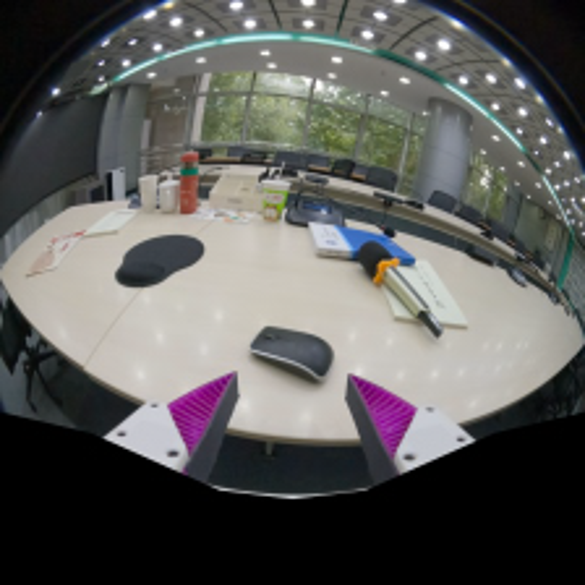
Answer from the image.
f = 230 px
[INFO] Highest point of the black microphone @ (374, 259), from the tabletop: 0.070 meters.
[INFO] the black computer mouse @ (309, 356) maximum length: 0.099 meters.
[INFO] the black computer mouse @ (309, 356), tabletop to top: 0.027 meters.
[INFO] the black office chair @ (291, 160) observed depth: 2.534 meters.
